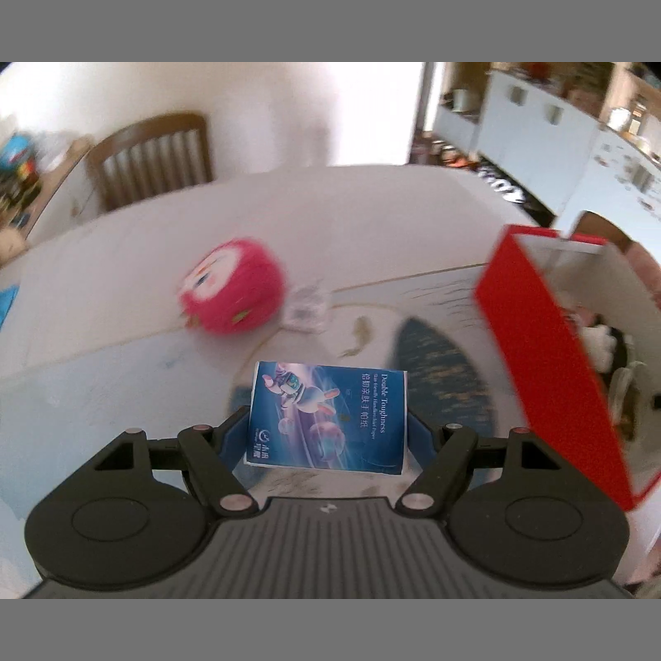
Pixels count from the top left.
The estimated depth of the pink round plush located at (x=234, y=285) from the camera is 23.6 cm.
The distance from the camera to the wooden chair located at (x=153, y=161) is 83.0 cm.
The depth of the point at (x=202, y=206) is 42.1 cm.
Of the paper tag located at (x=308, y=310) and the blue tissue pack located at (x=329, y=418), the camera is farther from the paper tag.
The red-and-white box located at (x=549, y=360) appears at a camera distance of 21.5 cm.
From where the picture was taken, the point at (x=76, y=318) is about 30.1 cm away.
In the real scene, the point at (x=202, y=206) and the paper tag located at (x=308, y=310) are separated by 27.6 cm, point to point.
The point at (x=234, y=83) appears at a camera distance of 75.0 cm.
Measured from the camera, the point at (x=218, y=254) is 25.6 cm away.
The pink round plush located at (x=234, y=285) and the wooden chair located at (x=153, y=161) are 99.0 cm apart.
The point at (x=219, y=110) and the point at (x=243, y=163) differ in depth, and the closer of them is the point at (x=219, y=110).
